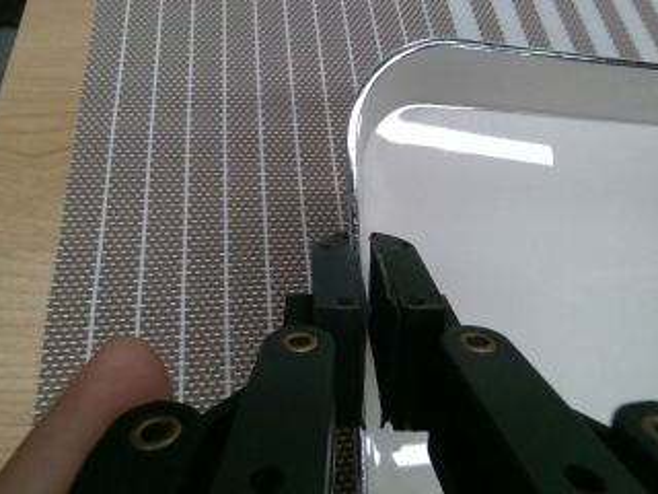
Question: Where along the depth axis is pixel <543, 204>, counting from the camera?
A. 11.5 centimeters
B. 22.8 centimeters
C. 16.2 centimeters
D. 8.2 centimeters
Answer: C

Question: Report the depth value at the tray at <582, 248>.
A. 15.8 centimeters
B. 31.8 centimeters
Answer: A

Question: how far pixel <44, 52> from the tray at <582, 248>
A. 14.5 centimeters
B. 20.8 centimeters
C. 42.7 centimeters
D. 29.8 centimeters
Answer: B

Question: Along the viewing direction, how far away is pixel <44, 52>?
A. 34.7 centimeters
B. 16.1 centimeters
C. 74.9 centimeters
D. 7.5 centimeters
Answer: B

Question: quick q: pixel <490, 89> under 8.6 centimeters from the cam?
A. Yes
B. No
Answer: B

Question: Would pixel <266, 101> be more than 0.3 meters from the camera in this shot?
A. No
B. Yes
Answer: A

